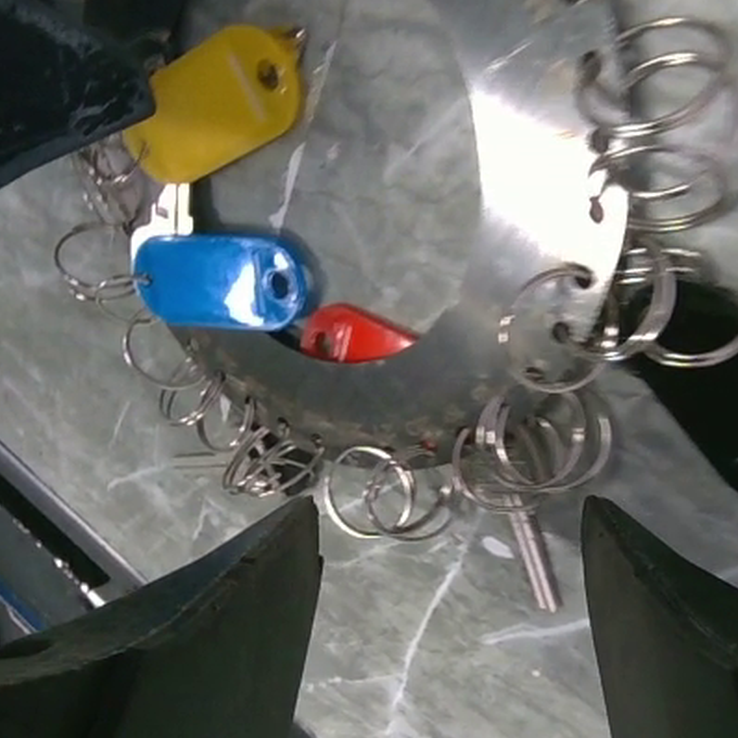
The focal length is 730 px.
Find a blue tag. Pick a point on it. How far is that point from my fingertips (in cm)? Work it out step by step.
Where the fingertips would meet: at (447, 513), depth ≈ 14.9 cm
Blue tag: at (240, 282), depth ≈ 16.9 cm
Forward = object depth - fingertip depth = 16.9 - 14.9 = 2.0 cm
Right of the fingertips ≈ -4.9 cm
Down from the fingertips ≈ -5.1 cm
Total distance = sqrt(forward^2 + right^2 + down^2) = sqrt(2.0^2 + (-4.9)^2 + (-5.1)^2) = 7.3 cm
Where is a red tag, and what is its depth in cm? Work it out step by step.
Pixel: (342, 332)
Edges: (355, 363), (365, 310)
Size in the image = sqrt((365 - 355)^2 + (363 - 310)^2) = 54 px
Real size ≈ 1.3 cm
Distance = focal length * real size / size in the image = 730 * 1.3 / 54 = 17.6 cm
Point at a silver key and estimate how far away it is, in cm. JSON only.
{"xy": [169, 221], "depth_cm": 17.7}
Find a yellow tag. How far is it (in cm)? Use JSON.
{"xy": [230, 93], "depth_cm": 15.0}
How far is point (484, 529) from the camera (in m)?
0.177
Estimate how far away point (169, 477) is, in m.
0.238
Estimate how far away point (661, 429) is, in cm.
14.2
